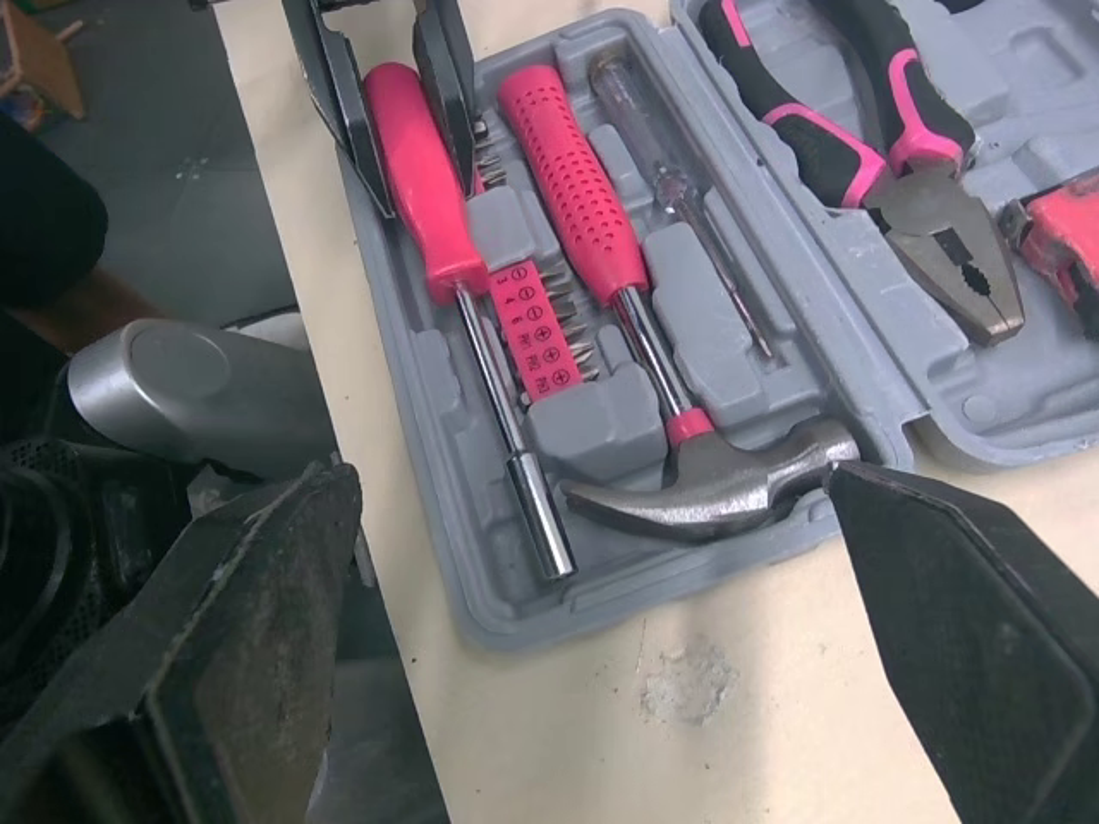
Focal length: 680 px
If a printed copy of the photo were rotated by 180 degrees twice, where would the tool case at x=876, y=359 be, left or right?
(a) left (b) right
b
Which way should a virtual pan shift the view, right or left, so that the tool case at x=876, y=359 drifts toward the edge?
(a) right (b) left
b
